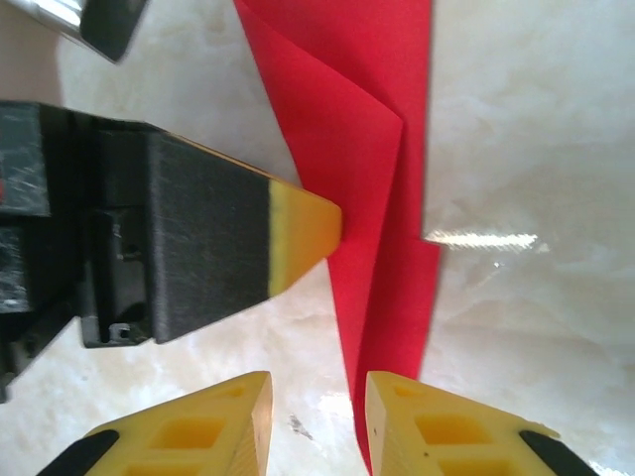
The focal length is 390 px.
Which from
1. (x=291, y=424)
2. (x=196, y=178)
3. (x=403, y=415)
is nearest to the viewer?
(x=403, y=415)

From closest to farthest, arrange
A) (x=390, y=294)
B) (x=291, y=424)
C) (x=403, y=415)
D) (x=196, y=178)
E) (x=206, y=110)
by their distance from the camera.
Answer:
1. (x=403, y=415)
2. (x=196, y=178)
3. (x=390, y=294)
4. (x=291, y=424)
5. (x=206, y=110)

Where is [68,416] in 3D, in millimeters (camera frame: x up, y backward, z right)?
(-122, -270, -174)

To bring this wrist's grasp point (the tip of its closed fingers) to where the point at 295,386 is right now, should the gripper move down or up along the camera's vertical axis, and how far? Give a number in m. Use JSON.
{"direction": "down", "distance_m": 0.024}

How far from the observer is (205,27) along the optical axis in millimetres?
185

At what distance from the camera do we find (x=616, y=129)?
0.336ft

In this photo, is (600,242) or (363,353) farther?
(363,353)

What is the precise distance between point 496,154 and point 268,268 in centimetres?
7.7

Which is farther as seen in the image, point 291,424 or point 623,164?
point 291,424

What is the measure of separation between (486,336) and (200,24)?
0.609ft

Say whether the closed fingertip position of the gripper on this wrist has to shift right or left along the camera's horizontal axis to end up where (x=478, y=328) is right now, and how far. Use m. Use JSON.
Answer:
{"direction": "right", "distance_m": 0.050}

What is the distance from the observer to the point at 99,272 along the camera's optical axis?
0.093 metres

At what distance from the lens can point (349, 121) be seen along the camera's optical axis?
0.145 m

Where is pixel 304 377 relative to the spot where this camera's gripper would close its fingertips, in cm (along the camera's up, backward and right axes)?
(-2.0, -6.6, -0.6)

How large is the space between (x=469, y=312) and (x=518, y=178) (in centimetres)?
4.4

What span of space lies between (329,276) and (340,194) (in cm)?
3.1

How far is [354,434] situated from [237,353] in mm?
64

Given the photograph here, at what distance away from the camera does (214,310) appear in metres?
0.103

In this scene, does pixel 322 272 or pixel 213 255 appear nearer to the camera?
pixel 213 255

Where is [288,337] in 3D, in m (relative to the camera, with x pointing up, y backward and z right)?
(-0.040, -0.163, -0.012)

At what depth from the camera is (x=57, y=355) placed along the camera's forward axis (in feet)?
0.911

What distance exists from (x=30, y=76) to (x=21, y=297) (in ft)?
0.977

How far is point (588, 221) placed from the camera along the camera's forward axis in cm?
10.6

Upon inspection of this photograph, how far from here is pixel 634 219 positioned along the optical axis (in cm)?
10.1

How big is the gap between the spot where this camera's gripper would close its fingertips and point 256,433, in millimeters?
23

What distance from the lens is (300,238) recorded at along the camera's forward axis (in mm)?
112

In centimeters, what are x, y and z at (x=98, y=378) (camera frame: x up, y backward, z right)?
(-8.7, -24.7, -14.0)
